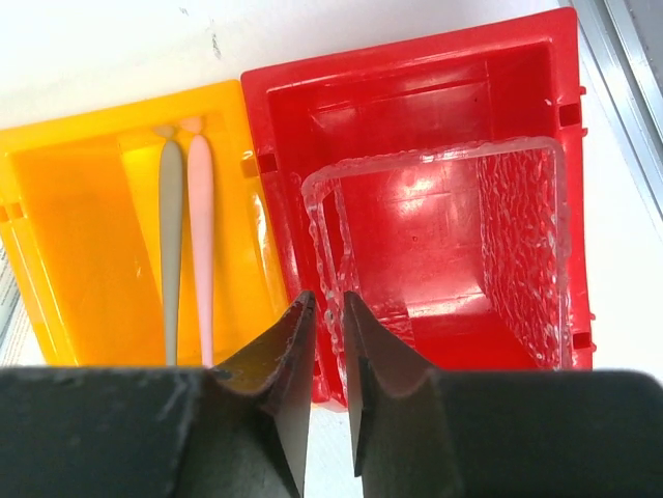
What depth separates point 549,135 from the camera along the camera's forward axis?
0.146 m

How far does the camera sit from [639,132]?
214 millimetres

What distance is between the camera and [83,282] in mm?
205

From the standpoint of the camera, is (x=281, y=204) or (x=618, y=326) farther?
(x=618, y=326)

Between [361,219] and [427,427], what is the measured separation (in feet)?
0.661

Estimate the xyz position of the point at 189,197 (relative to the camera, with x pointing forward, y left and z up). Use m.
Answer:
(0.238, 0.085, 0.032)

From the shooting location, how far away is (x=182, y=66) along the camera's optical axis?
230 millimetres

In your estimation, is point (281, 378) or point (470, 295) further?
point (470, 295)

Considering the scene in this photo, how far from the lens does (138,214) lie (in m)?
0.251

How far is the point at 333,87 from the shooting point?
0.153 metres

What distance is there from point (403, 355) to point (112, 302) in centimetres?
19.3

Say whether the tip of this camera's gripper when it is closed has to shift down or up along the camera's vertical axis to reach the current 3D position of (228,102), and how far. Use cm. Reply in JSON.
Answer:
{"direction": "up", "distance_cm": 7.6}

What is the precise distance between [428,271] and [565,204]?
0.102 metres

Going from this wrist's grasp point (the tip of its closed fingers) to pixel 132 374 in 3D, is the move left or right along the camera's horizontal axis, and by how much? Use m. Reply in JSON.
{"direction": "left", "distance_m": 0.016}

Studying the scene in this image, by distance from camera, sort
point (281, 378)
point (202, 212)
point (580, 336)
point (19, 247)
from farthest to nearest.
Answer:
point (202, 212) > point (19, 247) > point (580, 336) > point (281, 378)

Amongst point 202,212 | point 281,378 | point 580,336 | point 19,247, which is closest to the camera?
point 281,378

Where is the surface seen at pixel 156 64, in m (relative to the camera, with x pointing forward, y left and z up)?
(0.231, 0.102, 0.108)

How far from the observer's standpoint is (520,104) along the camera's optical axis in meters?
0.169

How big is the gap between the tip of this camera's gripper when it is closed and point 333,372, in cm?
4.6

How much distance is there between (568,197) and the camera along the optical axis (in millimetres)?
147

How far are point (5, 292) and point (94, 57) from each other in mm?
148

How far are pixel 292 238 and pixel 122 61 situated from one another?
0.165 metres

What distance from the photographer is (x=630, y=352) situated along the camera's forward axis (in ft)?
0.790

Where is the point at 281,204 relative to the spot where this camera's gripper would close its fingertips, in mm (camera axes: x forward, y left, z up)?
(12, 19, 36)

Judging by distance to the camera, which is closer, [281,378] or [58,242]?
[281,378]

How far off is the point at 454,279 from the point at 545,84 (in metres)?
0.122

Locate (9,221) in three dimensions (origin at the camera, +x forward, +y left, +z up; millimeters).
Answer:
(182, 148, 14)
